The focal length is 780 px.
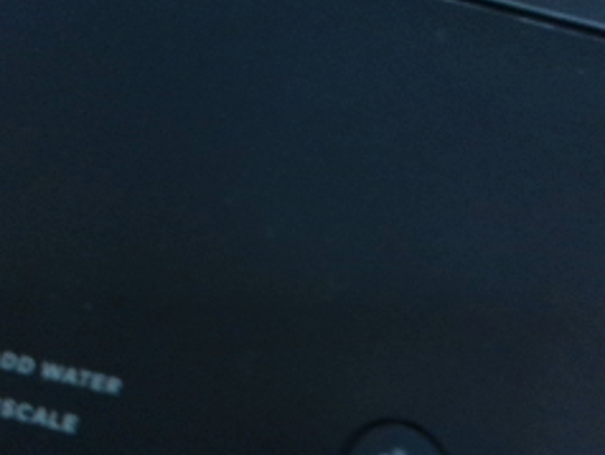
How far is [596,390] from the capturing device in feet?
0.289

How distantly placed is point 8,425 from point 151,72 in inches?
1.77

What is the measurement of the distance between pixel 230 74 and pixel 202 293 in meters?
0.029

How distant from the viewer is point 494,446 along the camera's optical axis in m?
0.085

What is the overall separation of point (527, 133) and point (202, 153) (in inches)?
1.64

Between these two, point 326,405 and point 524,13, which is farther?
point 524,13

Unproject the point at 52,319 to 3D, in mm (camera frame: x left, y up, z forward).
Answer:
(28, -10, 87)

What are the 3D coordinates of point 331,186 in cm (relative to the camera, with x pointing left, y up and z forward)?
(-0.4, 0.5, 9.6)

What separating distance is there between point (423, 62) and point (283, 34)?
0.019m

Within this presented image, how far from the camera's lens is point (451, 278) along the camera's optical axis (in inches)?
3.62

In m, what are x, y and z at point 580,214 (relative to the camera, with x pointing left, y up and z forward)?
(-0.035, 0.002, 0.096)

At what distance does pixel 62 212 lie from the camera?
0.299ft

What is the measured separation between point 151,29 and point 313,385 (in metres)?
0.050

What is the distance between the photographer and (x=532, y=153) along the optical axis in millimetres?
99

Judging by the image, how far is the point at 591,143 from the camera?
10.0 centimetres

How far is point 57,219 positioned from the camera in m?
0.091

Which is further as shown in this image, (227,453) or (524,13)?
(524,13)

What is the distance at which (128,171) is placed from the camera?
9.4 cm

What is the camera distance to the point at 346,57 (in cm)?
10.2
